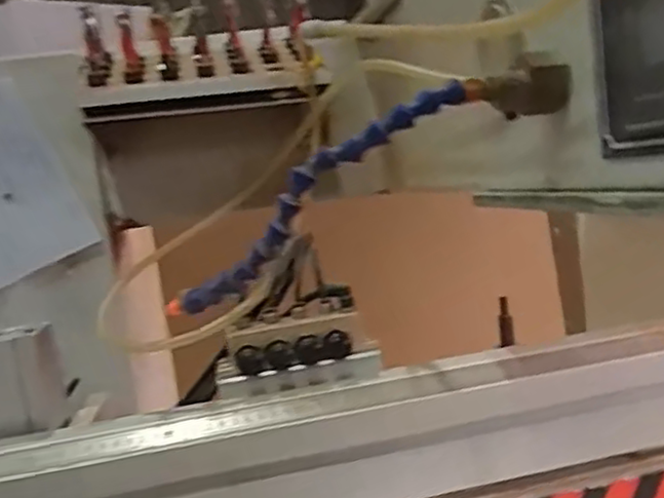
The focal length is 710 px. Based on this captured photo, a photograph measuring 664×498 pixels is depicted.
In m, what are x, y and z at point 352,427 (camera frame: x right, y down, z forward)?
(0.017, 0.143, 0.566)

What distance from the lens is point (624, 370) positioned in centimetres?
60.0

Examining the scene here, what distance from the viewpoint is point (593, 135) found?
0.385 metres

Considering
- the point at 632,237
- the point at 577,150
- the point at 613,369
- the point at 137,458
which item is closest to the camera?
the point at 577,150

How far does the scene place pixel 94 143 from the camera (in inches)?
32.15

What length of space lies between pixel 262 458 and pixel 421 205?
1.434ft

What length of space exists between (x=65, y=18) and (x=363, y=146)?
0.632m

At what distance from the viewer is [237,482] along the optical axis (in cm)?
55.5

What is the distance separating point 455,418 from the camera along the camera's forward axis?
0.576 meters

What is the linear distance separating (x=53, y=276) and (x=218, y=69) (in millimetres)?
300

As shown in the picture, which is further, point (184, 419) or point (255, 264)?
point (184, 419)

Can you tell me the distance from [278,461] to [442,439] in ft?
0.439

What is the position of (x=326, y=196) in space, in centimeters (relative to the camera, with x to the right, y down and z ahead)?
(-0.6, -6.5, 88.7)

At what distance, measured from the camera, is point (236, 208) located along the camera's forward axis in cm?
78.3

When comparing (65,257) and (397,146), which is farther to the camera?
(65,257)

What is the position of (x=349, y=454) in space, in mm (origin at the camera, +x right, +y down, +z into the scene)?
(14, 164, 567)

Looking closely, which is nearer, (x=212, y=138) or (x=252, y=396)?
(x=252, y=396)

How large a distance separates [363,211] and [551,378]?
1.239ft

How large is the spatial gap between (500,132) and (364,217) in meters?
0.403

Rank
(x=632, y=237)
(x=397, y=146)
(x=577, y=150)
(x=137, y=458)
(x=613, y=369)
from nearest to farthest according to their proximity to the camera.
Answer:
(x=577, y=150) → (x=137, y=458) → (x=613, y=369) → (x=397, y=146) → (x=632, y=237)

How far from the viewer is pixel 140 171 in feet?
2.954

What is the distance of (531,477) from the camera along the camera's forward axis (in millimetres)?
591

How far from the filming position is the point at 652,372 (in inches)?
23.71
